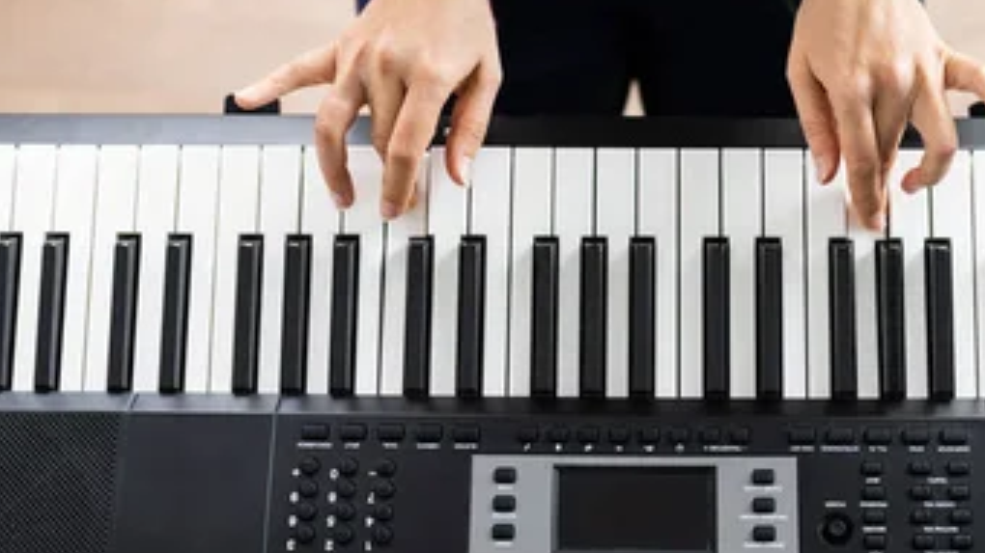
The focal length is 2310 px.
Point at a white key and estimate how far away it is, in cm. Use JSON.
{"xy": [792, 256], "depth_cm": 129.6}
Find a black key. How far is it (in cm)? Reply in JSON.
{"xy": [247, 314], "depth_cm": 129.2}
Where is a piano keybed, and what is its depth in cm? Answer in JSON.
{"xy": [641, 282], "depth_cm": 129.2}
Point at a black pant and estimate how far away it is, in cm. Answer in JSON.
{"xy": [633, 30], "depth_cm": 155.7}
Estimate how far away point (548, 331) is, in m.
1.285
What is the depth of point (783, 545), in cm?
125.9
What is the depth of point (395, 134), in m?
1.249
